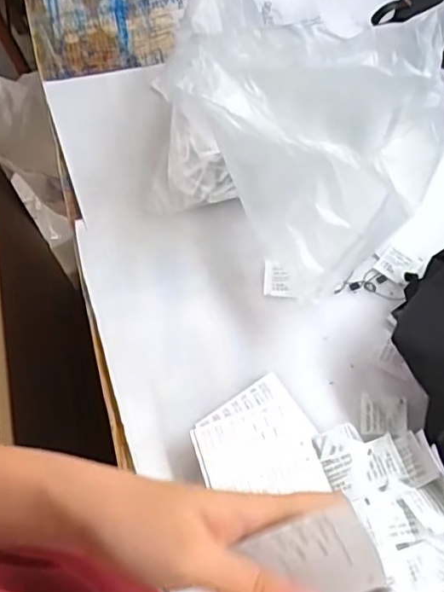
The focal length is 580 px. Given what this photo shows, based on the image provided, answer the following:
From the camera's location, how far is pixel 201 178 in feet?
2.17

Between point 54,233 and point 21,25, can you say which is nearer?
point 54,233

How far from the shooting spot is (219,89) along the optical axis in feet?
1.64

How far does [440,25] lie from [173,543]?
458 millimetres

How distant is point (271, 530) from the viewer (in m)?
0.26

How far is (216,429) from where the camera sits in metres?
0.52

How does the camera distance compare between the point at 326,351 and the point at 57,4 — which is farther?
the point at 57,4

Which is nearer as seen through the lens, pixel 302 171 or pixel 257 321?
pixel 302 171

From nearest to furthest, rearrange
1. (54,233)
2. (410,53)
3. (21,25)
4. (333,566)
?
(333,566) → (410,53) → (54,233) → (21,25)

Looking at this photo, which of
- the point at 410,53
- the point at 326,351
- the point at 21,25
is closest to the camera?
the point at 410,53

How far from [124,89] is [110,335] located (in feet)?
1.21

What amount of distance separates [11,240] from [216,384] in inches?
24.63

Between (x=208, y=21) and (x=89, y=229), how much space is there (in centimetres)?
27.5

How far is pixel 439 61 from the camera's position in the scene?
0.49m

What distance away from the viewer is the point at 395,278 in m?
0.62

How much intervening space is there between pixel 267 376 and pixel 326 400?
0.06m

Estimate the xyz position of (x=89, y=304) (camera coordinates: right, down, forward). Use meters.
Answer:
(-0.142, 0.009, 0.630)

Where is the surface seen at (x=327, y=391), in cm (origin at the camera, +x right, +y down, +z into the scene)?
(10.2, 9.3, 56.2)

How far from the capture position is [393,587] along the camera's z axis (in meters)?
0.47

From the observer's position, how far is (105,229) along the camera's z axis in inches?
26.63

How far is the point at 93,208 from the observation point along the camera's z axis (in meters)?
0.70

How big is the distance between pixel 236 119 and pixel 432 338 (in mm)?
254

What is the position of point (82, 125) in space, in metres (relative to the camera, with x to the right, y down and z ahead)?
(-0.183, -0.223, 0.765)
